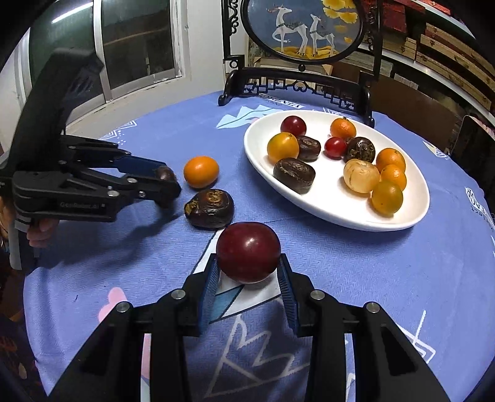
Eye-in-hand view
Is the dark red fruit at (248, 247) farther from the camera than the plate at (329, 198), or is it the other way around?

the plate

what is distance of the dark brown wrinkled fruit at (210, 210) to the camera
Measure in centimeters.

approx. 15.9 cm

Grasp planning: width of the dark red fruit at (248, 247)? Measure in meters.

approx. 0.038 m

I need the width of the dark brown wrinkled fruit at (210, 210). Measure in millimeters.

approx. 45 mm

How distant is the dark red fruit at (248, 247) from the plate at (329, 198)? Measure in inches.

approx. 4.8 in

